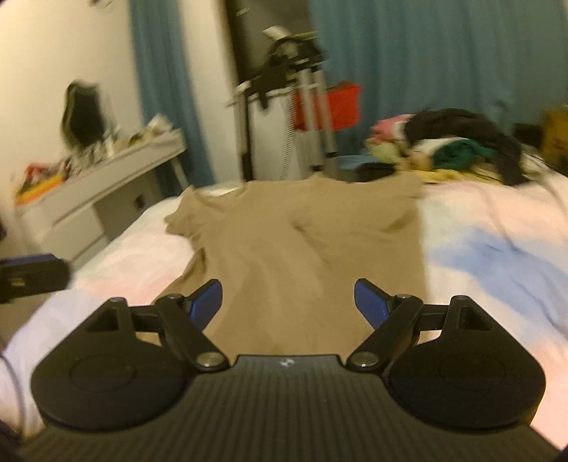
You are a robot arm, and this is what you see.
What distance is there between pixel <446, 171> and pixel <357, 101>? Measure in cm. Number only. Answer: 45.9
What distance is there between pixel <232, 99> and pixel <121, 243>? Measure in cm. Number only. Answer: 137.9
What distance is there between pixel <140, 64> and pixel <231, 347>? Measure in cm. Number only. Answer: 201.5
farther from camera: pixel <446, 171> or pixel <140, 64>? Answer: pixel <140, 64>
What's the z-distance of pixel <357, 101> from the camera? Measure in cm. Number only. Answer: 98.6
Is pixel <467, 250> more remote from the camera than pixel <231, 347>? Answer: yes
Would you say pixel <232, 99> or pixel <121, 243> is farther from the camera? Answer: pixel <232, 99>
